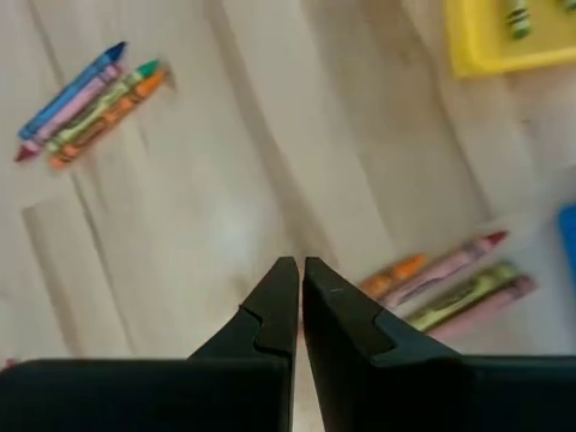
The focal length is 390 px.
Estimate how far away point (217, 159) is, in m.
0.241
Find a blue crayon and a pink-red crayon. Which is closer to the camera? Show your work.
Blue crayon: at (109, 58), depth ≈ 24.4 cm
Pink-red crayon: at (480, 246), depth ≈ 21.5 cm
Comparison: 21.5 < 24.4
Closer to the camera: pink-red crayon
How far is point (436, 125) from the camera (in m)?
0.223
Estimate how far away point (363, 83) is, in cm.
22.9
